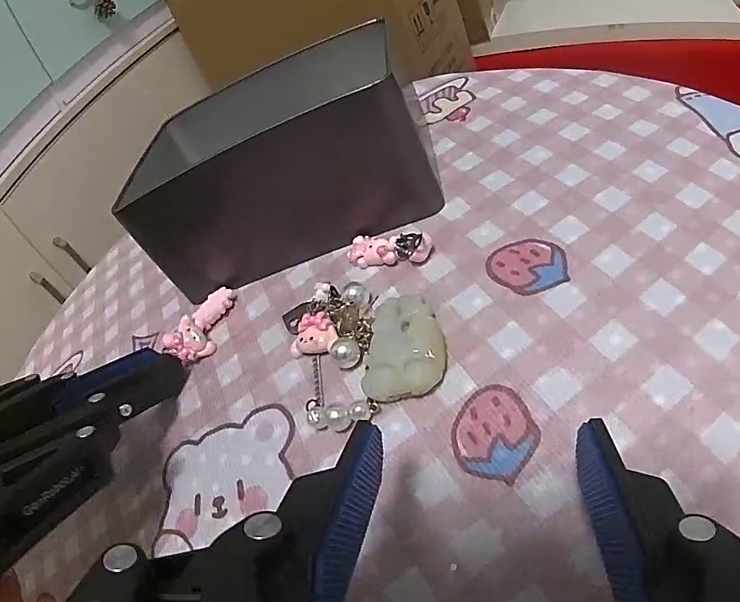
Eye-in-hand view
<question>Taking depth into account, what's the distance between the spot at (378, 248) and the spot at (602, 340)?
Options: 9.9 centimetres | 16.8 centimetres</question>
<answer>9.9 centimetres</answer>
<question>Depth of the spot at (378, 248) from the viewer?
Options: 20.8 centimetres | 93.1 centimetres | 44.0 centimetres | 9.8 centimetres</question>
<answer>20.8 centimetres</answer>
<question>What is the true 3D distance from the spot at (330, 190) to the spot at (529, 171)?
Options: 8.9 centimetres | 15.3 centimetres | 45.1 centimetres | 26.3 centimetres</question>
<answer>8.9 centimetres</answer>
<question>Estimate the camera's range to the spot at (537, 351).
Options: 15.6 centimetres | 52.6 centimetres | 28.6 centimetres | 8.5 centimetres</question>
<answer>15.6 centimetres</answer>
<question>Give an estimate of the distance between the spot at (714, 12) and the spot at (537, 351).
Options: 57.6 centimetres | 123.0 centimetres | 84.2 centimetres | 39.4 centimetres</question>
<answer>123.0 centimetres</answer>
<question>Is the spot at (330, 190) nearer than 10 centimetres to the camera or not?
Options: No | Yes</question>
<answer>No</answer>
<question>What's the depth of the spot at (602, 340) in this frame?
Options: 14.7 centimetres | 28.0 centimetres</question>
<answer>14.7 centimetres</answer>
